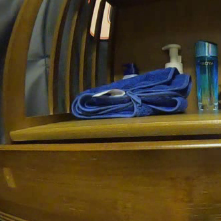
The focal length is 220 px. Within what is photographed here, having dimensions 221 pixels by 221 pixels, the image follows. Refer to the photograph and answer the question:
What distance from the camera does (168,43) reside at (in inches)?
24.67

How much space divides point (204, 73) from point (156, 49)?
194 millimetres

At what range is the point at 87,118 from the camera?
0.41 meters

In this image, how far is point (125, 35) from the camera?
0.69 metres

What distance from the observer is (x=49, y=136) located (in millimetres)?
280

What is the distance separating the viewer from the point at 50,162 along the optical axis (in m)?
0.20

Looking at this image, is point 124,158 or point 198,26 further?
point 198,26

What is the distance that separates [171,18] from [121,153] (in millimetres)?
605

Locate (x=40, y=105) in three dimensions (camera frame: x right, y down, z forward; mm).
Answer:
(-398, -42, 1182)

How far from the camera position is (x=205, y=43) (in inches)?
19.85

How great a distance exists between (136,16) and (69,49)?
32.4cm

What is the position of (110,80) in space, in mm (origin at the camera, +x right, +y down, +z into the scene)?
(-5, -105, 683)

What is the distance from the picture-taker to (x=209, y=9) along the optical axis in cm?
57.2

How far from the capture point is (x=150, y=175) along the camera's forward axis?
163 millimetres

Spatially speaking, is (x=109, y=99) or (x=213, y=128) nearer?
(x=213, y=128)

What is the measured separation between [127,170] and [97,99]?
9.15 inches

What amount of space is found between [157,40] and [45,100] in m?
0.77

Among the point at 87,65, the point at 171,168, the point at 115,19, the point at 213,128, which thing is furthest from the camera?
the point at 115,19

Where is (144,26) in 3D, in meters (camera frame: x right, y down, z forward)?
(0.081, -0.311, 0.663)

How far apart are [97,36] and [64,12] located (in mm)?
162

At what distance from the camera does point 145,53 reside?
658mm

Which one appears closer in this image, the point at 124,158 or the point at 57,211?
the point at 124,158

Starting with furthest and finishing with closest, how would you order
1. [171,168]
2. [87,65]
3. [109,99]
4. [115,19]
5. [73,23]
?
[115,19]
[87,65]
[73,23]
[109,99]
[171,168]
